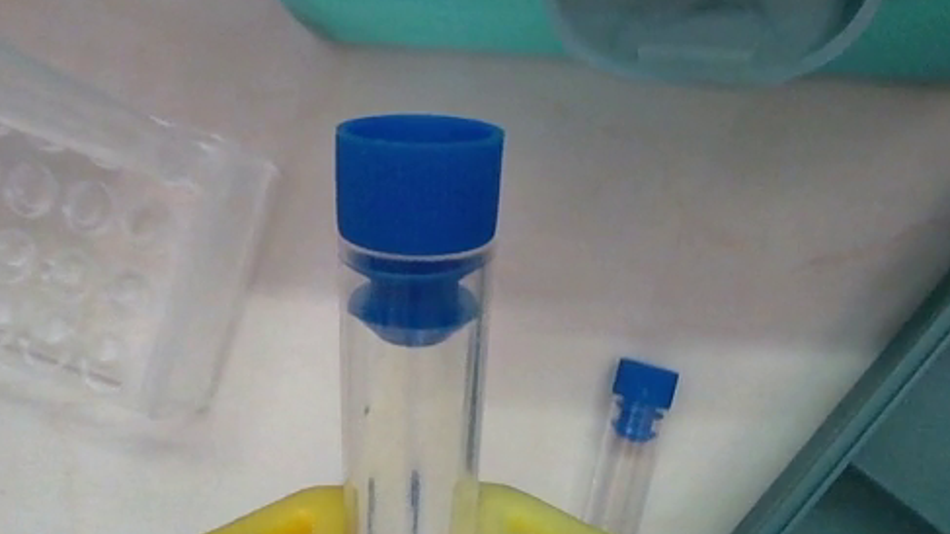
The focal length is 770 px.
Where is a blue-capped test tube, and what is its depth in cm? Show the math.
Pixel: (646, 386)
Edges: (601, 443), (654, 456)
Apparent size = √((654 - 601)² + (456 - 443)²) = 55 px
Physical size ≈ 1.4 cm
Distance from the camera = focal length · physical size / apparent size = 770 · 1.4 / 55 = 19.6 cm
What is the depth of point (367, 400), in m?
0.076
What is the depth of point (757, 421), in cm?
20.3
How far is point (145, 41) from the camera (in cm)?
24.4
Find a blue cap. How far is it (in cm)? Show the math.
Pixel: (416, 176)
Edges: (336, 186), (498, 186)
Apparent size = 498 - 336 = 162 px
Physical size ≈ 1.5 cm
Distance from the camera = focal length · physical size / apparent size = 770 · 1.5 / 162 = 7.1 cm
